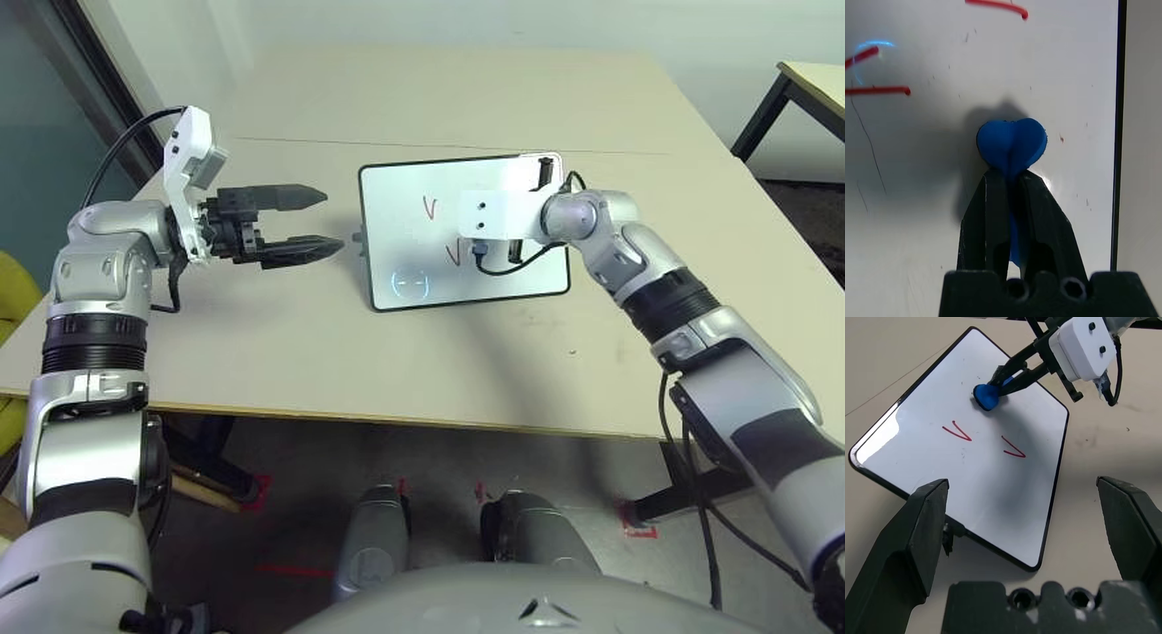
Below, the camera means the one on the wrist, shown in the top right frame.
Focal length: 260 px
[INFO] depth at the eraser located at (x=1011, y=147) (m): 0.118
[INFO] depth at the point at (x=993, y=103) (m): 0.125
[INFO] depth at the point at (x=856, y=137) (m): 0.110
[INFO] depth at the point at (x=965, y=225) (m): 0.087
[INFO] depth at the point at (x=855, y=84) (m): 0.106
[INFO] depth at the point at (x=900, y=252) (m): 0.127
